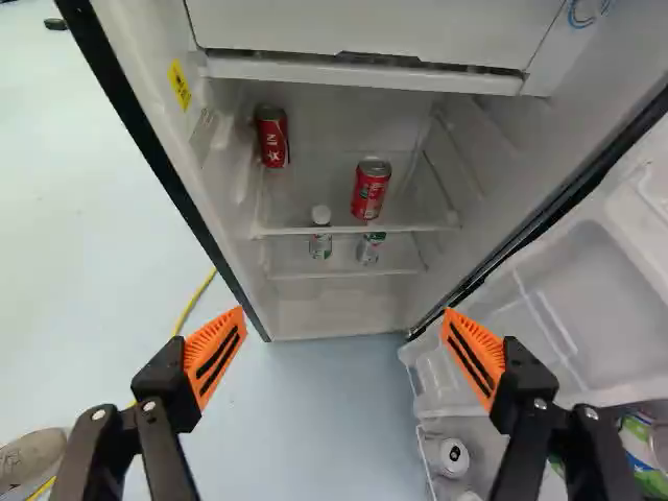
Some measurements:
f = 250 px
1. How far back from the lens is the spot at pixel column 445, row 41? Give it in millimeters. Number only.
234
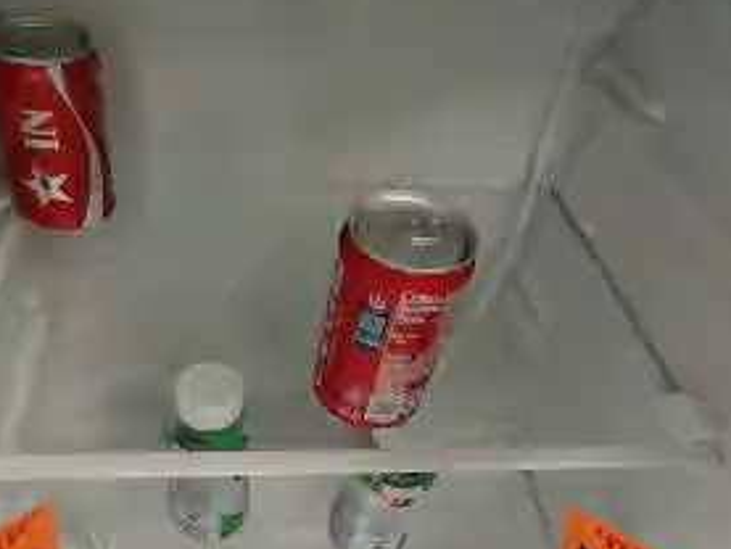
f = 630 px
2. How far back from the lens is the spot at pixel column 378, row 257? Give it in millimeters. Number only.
253
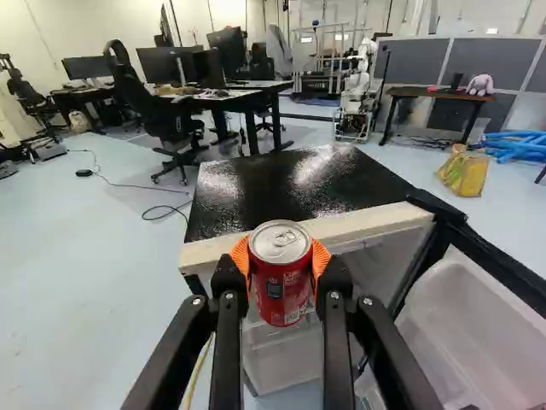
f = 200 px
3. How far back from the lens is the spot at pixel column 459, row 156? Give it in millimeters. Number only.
1834
